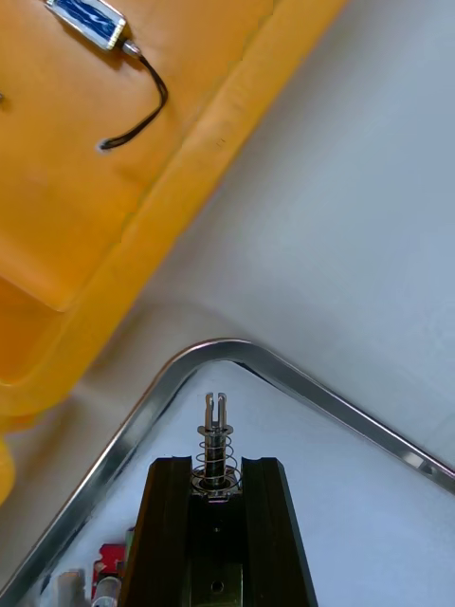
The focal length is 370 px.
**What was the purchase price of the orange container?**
The purchase price of the orange container cannot be determined from the photograph.

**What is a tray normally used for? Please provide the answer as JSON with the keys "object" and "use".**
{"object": "tray", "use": "holding or carrying items"}

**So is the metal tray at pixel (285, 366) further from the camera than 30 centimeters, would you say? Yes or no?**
no

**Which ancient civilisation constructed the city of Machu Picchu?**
Machu Picchu was constructed by the Inca civilisation in the fifteenth century.

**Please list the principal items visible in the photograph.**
Orange container, metal-rimmed tray, dark gripper jaws, metal part with a spring, small item with a black cord, partly visible small parts

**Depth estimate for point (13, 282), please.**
19.1 centimeters

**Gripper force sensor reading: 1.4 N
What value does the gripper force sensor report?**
The gripper force sensor reports 1.4 N.

